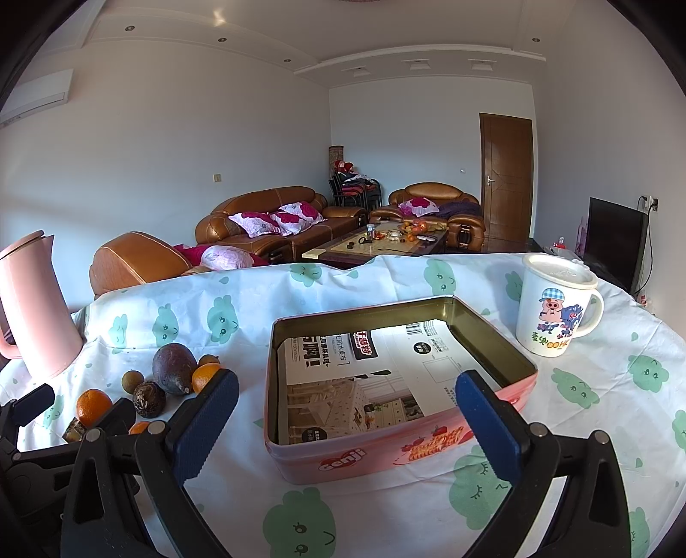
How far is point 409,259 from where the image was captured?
35.0 centimetres

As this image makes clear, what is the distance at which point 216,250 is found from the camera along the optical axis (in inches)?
51.26

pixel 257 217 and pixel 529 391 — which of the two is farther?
pixel 257 217

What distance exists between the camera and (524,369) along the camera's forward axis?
172 millimetres

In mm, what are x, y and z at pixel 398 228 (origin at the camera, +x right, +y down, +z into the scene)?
(447, -571, 2153)

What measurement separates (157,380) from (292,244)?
2207 mm

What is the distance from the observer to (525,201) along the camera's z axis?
3325 millimetres

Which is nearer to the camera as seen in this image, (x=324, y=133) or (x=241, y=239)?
(x=241, y=239)

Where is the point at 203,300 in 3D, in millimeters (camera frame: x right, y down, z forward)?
(-186, 6, 306)

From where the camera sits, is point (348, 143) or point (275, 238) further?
point (348, 143)

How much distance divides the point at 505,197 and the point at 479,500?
449.3cm

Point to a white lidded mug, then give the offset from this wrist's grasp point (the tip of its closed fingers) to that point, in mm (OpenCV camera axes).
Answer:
(555,309), offset (212, -22, 76)

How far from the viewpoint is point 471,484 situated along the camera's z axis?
12.7 cm

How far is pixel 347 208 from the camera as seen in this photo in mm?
3600

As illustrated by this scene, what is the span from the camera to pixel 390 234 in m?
2.05

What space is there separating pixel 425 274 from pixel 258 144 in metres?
3.35

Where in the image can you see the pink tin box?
(510, 397)

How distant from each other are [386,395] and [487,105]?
15.304 feet

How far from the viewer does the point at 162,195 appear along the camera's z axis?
1.91 metres
